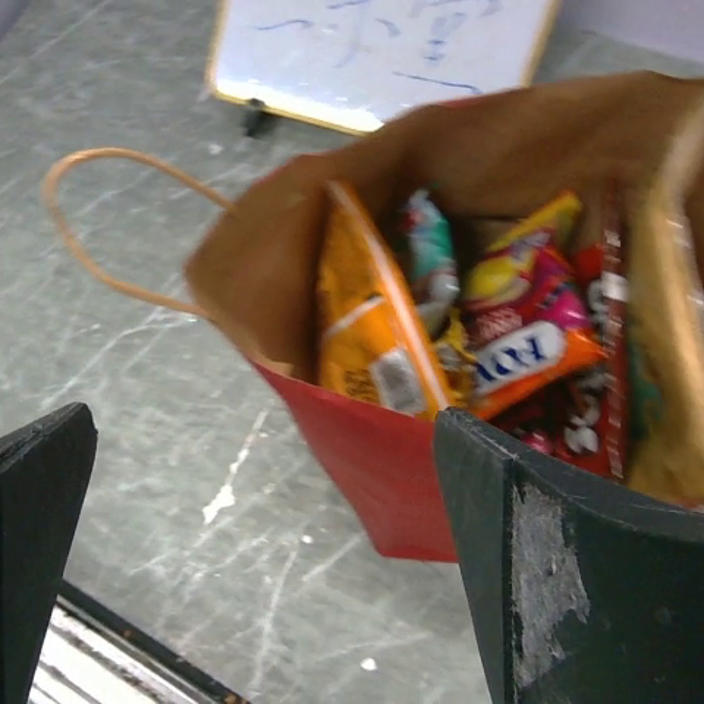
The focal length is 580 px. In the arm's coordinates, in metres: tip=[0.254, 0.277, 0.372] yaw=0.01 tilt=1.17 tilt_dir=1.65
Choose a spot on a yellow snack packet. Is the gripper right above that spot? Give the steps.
Yellow snack packet: at (377, 352)
Going straight down, the gripper lands at: (338, 473)
Gap right in the image ≈ 0.027 m
Gap up in the image ≈ 0.074 m
Image right, in the arm's axes = (cos(yaw), sin(yaw)) = (cos(0.01), sin(0.01)) = (1.000, 0.010)
Image up, in the arm's axes = (-sin(yaw), cos(yaw)) = (-0.010, 1.000)
Move = gap right * image right + gap up * image up = 0.027 * (1.000, 0.010) + 0.074 * (-0.010, 1.000) = (0.026, 0.074) m
Target = tip + move = (0.254, 0.277) + (0.026, 0.074) = (0.280, 0.351) m
Distance to move = sqrt(0.026^2 + 0.074^2) = 0.078 m
Lined up (within 0.02 m)? 0.078 >= 0.02, so no
